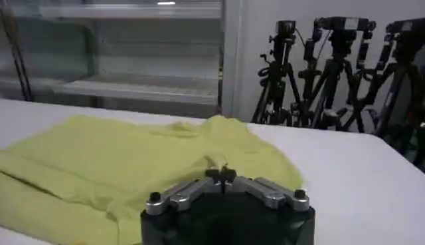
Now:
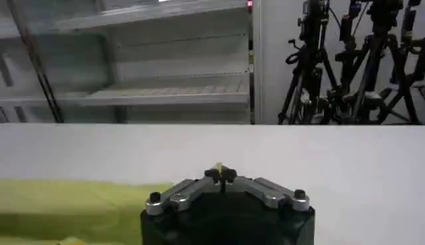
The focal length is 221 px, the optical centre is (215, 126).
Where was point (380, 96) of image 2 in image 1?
[336, 114]
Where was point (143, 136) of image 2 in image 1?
[108, 120]
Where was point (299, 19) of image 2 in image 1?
[270, 37]
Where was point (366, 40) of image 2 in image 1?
[327, 63]
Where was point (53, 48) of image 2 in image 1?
[34, 32]
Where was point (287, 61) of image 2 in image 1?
[260, 73]
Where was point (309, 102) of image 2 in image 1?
[273, 112]
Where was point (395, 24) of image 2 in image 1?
[350, 52]
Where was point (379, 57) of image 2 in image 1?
[337, 79]
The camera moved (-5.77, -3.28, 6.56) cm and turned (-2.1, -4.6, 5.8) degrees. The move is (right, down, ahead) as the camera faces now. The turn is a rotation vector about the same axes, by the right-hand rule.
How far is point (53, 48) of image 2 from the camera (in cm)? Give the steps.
In image 1: (34, 32)
Lens distortion: small
Corrected for the turn = (34, 32) rotated by (2.1, 4.6, -5.8) degrees = (51, 46)
Shift in x = 51 - 53 = -2 px, too small to triangulate
Estimated depth ≈ 103.4 cm
